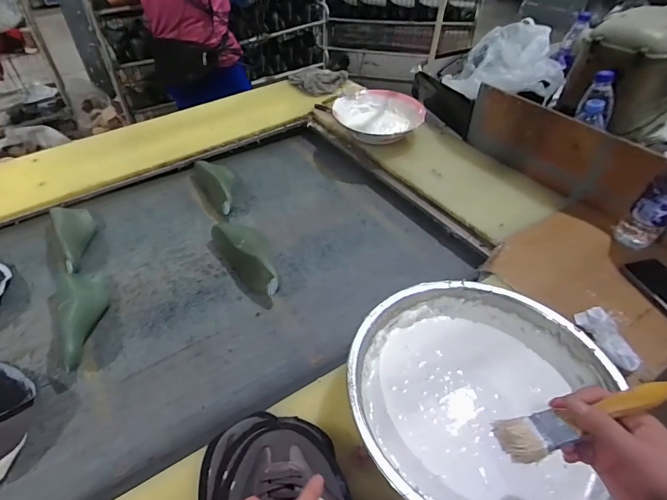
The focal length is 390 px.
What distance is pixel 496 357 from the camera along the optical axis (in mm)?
610

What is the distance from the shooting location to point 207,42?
4.536 feet

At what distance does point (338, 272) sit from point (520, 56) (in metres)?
0.831

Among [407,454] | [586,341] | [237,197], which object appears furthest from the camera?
[237,197]

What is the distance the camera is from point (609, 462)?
1.206 ft

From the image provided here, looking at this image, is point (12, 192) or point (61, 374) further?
point (12, 192)

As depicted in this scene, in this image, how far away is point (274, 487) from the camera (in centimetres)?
41.0

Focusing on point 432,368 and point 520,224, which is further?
point 520,224

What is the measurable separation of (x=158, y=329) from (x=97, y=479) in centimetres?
26.0

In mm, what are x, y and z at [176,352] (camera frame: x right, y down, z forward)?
(-288, 186, 682)

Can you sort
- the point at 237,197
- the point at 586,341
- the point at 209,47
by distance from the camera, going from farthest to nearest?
the point at 209,47
the point at 237,197
the point at 586,341

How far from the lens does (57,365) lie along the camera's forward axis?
2.175ft

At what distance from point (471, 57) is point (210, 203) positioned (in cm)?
93.6

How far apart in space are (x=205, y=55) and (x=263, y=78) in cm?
79.5

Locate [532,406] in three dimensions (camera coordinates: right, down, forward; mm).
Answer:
(262, 210, 554)

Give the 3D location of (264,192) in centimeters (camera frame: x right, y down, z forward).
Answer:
(-19.5, -15.9, 106.7)

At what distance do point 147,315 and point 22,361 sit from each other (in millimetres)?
228

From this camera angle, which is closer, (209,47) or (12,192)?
(12,192)

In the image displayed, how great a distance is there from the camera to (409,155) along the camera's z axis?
111.4 centimetres

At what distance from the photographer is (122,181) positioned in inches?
40.28

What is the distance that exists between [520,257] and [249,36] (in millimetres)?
1761

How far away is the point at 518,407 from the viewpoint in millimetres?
558

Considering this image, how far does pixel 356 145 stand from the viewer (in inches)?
46.80
